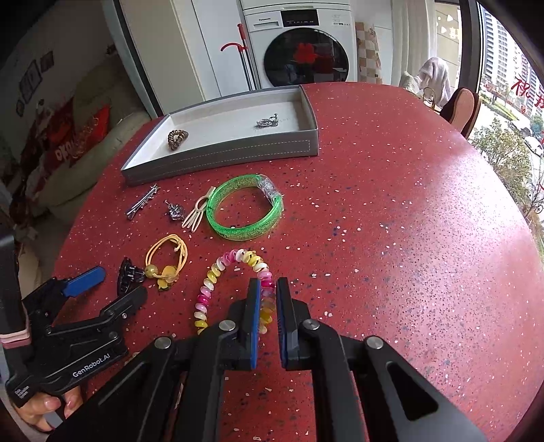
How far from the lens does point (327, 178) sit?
8.37 inches

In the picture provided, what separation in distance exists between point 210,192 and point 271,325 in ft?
0.487

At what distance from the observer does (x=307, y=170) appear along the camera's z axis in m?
0.225

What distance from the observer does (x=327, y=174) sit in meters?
0.217

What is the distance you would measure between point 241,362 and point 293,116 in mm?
343

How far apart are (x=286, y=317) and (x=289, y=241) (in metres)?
0.099

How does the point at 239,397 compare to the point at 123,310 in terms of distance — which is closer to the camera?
the point at 239,397

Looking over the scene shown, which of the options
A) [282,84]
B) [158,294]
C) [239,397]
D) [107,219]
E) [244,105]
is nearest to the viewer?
[239,397]

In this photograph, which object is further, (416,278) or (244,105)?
(244,105)

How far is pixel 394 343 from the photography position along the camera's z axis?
111mm

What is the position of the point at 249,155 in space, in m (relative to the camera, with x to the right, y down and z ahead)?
(-0.020, -0.094, 0.242)

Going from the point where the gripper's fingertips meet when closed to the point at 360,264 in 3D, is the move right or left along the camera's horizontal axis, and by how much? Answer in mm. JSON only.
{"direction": "right", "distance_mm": 74}

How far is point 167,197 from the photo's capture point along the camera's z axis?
24.6 cm

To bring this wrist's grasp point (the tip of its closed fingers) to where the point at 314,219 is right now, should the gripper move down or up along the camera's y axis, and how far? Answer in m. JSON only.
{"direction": "up", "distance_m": 0.048}

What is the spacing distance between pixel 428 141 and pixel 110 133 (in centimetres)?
126.9

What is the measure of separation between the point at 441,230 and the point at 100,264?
1.275ft

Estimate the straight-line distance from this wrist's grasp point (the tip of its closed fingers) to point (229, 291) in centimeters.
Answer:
4.5

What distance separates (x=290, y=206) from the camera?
0.654ft

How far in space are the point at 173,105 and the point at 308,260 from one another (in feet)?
3.738

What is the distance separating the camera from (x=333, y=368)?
52mm

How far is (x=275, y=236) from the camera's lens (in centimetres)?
18.2

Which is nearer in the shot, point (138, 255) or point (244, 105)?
point (138, 255)

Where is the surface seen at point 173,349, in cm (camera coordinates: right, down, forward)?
(-3.4, 4.3, 6.3)

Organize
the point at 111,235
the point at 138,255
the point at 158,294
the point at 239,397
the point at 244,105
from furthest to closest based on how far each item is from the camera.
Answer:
1. the point at 244,105
2. the point at 111,235
3. the point at 138,255
4. the point at 158,294
5. the point at 239,397

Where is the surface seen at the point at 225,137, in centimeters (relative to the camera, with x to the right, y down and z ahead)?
(-6.3, -14.9, 29.9)

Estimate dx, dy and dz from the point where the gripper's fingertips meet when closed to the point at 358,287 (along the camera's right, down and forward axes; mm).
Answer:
(68, 5, 13)

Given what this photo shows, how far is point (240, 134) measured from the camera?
0.972 ft
